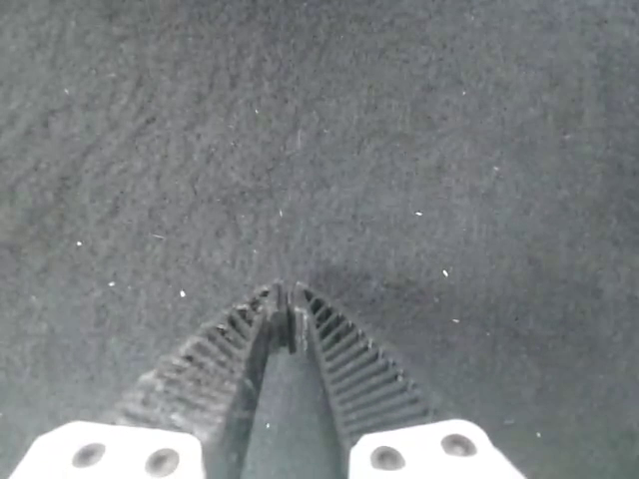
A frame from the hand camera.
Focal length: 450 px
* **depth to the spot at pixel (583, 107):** 14.1 cm.
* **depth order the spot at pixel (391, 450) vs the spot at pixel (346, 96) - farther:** The spot at pixel (346, 96).
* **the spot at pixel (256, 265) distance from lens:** 13.5 cm.
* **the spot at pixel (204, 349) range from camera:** 10.0 cm.
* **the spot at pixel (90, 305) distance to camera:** 13.5 cm.
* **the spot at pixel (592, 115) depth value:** 14.1 cm.
